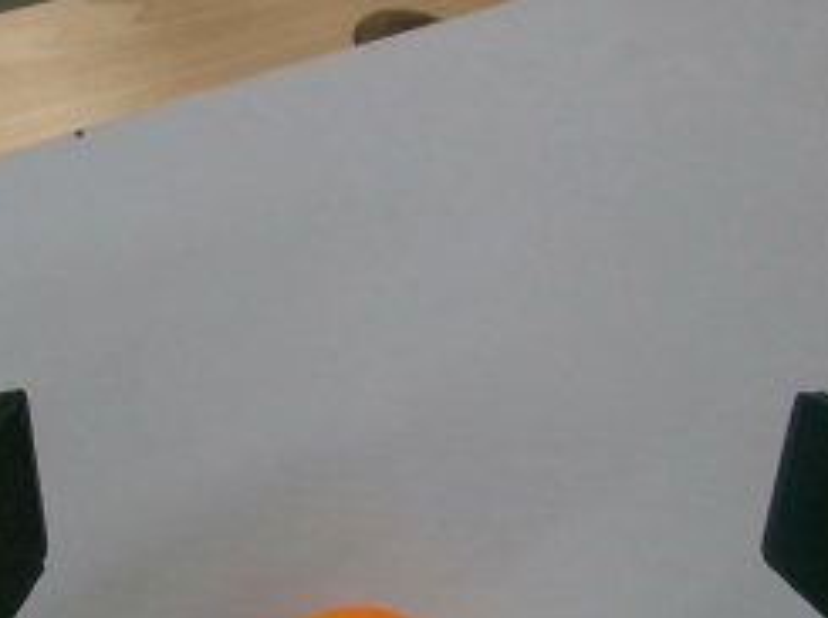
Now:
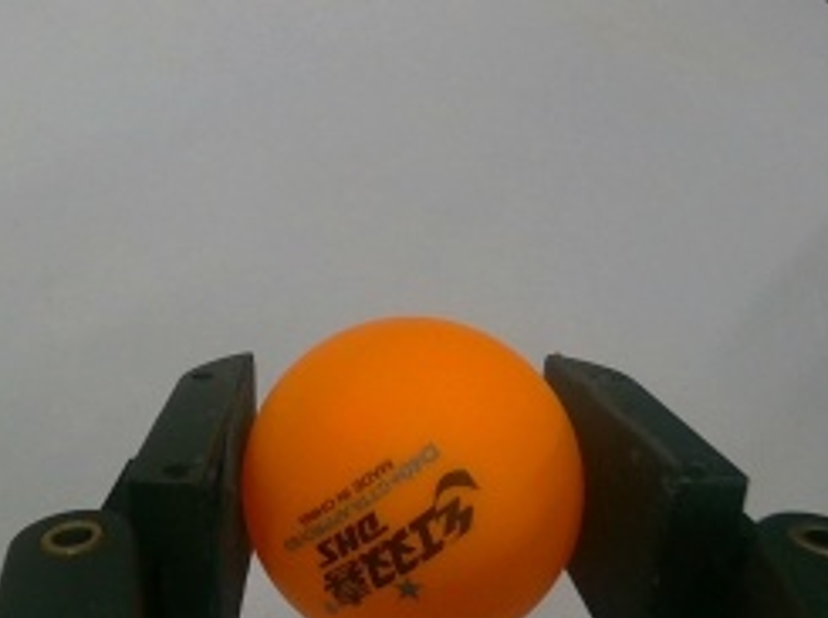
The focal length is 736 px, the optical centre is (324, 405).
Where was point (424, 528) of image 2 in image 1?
moved
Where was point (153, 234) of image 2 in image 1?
[415, 414]
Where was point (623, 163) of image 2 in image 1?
out of view
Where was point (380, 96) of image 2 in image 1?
[681, 262]
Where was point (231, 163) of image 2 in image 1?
[507, 333]
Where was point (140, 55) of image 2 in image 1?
[410, 199]
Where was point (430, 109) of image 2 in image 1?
[742, 282]
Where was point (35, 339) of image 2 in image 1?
[273, 534]
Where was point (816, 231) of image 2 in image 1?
out of view
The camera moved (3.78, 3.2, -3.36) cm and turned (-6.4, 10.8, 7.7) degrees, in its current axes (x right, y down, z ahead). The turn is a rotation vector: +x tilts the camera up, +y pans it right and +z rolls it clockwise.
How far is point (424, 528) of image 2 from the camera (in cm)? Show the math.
Match in image 1: it moved, so can't triangulate
Depth by eye ~ 7.8 cm
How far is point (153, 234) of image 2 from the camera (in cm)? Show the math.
Match in image 1: (415, 414)
Lens distortion: small
Corrected for the turn = (415, 414) rotated by (6.4, -10.8, -7.7) degrees = (271, 329)
Shift in x = 271 - 153 = 118 px
Pixels from centre = 271 - 324 = -53 px
Depth = (focal length * move right - pixels from centre * move ahead) / shift = (736 * 3.78 - (-53) * (-3.36)) / 118 = (2782.08 - 178.08) / 118 = 2604 / 118 = 22.1 cm
